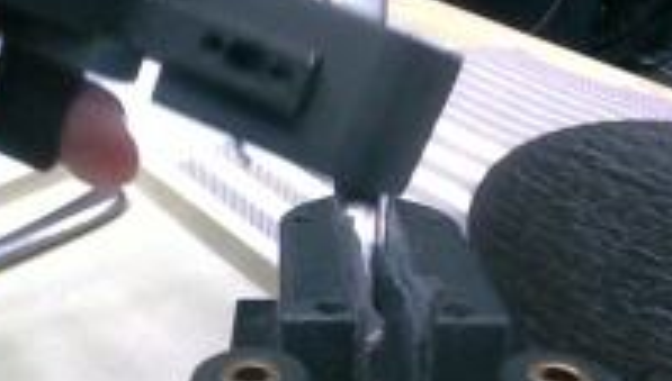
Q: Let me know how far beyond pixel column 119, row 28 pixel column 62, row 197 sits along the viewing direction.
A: 217 millimetres
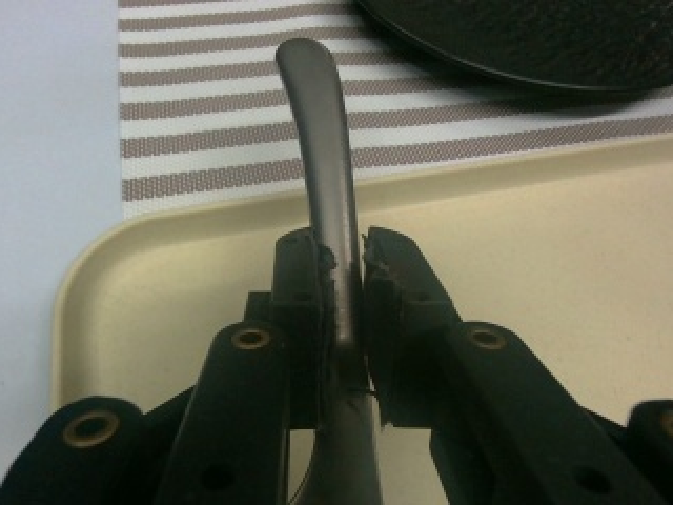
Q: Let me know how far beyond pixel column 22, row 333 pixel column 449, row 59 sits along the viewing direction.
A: 66 millimetres
